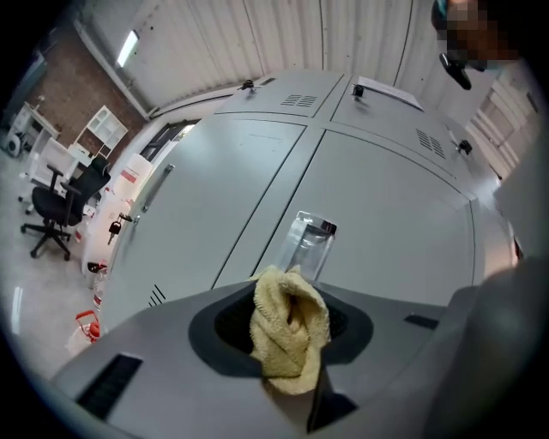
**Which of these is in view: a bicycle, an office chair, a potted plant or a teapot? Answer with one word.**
Chair

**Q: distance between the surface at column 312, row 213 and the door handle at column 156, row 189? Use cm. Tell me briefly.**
roughly 28.2 centimeters

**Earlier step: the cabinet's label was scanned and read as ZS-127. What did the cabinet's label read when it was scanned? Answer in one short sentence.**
The label read ZS-127.

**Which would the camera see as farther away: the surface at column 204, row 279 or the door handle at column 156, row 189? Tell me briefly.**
The more distant is the door handle at column 156, row 189.

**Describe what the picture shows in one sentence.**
A wide-angle view shows a crumpled yellow cloth at a gripper in front of grey metal cabinets, with an office chair and cluttered work area off to the left.

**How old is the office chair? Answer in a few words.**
Can't tell from the photo.

